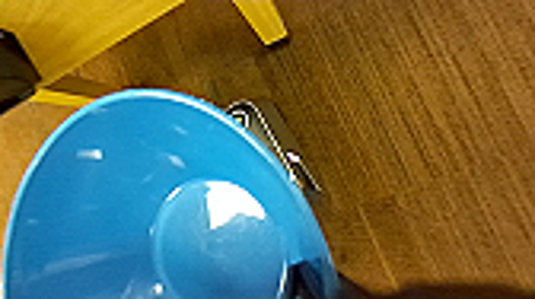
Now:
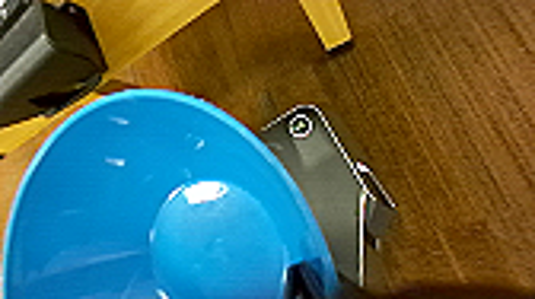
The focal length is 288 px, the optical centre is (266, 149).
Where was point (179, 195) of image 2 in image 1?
moved
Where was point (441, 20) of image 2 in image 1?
[363, 21]
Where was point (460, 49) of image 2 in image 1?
[378, 48]
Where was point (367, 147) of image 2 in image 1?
[301, 136]
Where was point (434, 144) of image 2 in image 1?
[356, 132]
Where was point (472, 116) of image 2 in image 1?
[386, 108]
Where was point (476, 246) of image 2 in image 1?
[386, 217]
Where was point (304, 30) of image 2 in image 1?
[245, 22]
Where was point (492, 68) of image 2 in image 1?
[402, 67]
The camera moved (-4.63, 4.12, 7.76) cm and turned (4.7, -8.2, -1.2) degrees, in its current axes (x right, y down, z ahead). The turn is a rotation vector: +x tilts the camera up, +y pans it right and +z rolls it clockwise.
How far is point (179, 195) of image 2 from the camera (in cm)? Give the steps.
In image 1: it moved, so can't triangulate
Depth by eye: about 19.5 cm
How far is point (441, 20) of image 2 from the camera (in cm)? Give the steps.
In image 1: (363, 21)
Lens distortion: small
Corrected for the turn = (363, 21) rotated by (-4.7, 8.2, 1.2) degrees = (410, 44)
Parallax in x = 410 - 441 = -31 px
Pixels from centre = 410 - 266 = 144 px
Depth = (focal length * move right - pixels from centre * move ahead) / parallax = (288 * (-4.63) - 144 * 7.76) / (-31) = (-1333.44 - 1117.44) / (-31) = -2450.88 / (-31) = 79.1 cm
